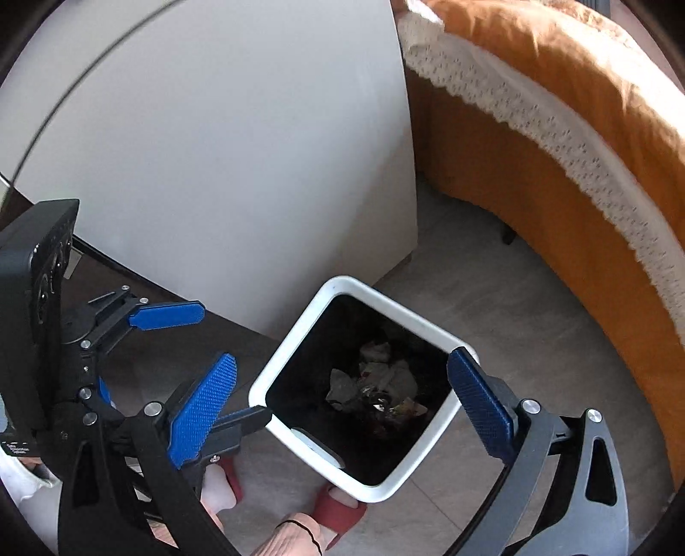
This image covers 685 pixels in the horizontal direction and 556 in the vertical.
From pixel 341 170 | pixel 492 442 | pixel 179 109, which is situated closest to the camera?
pixel 492 442

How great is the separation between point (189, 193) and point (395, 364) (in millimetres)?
414

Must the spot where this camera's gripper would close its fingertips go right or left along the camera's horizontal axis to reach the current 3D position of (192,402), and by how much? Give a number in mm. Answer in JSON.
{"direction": "left", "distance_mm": 51}

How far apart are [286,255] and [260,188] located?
0.103 m

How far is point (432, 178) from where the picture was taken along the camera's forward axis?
0.533 meters

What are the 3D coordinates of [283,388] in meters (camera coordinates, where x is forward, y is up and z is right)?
(0.322, -0.141, -0.076)

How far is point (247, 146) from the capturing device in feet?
0.592

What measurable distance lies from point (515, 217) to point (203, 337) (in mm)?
813

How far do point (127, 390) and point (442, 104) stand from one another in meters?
1.176

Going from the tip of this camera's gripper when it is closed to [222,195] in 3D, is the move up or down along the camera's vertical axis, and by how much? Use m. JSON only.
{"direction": "up", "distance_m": 0.109}

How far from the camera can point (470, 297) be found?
545 mm

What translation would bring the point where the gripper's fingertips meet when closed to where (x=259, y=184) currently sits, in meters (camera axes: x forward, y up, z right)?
(0.085, 0.122, -0.074)

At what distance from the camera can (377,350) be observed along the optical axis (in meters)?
0.487

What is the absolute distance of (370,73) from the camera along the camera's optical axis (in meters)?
0.187

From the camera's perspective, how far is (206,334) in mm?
670

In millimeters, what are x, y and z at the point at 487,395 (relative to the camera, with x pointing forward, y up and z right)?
(71, -38, 48)

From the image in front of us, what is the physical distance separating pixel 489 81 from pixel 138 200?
389 mm

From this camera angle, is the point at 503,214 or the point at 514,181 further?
the point at 503,214

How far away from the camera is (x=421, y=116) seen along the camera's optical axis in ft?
1.260

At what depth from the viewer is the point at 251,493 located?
1.534ft

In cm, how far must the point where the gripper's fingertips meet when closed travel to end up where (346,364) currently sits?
38.2

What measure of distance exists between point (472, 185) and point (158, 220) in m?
0.502

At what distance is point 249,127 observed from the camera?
6.62 inches

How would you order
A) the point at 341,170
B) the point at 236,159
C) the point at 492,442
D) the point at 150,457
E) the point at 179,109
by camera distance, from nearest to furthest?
the point at 150,457, the point at 492,442, the point at 179,109, the point at 236,159, the point at 341,170

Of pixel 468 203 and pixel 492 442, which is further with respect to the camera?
pixel 468 203

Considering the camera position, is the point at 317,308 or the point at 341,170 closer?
the point at 341,170

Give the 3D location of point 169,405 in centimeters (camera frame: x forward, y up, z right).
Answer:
(6.6, -4.1, -5.7)
